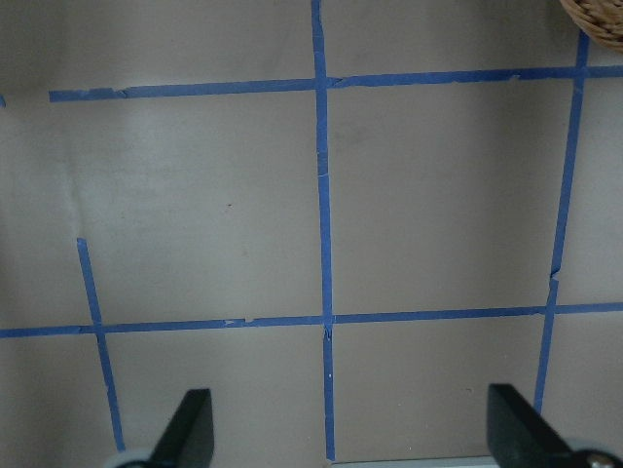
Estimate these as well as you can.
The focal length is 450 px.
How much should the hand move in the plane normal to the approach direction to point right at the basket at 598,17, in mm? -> right: 196 mm, up: 197 mm
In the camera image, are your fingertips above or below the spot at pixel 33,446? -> above
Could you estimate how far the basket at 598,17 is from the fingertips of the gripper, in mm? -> 338 mm
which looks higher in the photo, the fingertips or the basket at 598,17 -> the basket at 598,17
